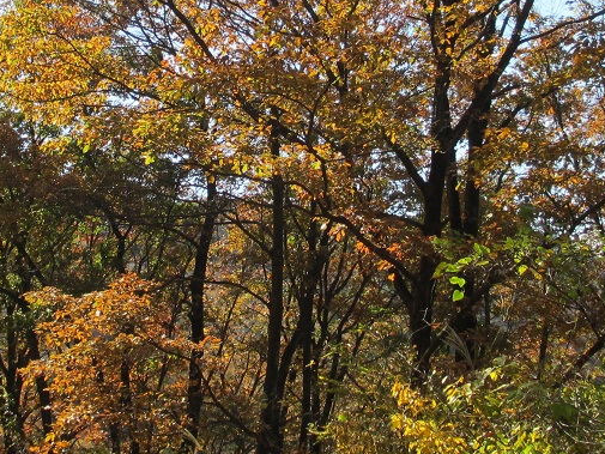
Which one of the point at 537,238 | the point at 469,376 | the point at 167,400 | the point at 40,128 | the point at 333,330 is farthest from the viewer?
the point at 333,330

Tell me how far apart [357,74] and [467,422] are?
149 inches

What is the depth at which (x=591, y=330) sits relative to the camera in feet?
20.0

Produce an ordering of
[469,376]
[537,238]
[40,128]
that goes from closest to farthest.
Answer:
[537,238] < [469,376] < [40,128]

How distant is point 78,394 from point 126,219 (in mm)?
4724

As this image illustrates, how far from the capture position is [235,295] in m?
18.1

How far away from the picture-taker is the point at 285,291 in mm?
18345

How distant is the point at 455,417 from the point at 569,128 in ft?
32.8

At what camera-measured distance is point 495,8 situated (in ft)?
29.0

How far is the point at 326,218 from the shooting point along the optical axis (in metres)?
9.17

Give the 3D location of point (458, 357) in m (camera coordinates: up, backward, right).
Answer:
(-1.26, -8.41, 1.51)

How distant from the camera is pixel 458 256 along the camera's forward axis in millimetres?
6323

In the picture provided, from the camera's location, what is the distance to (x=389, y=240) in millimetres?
9009

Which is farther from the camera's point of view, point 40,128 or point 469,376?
point 40,128

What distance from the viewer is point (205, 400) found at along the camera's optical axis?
43.0 feet

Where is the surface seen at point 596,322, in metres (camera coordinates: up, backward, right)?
(-0.58, -5.49, 1.86)

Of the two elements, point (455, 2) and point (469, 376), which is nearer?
point (469, 376)

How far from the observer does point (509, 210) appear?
372 inches

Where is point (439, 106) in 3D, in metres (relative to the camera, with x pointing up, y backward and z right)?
(1.41, -9.27, 1.55)

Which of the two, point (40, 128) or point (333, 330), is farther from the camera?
point (333, 330)

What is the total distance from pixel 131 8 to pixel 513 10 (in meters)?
4.96

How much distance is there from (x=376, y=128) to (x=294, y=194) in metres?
2.71

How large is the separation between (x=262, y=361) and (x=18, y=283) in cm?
589
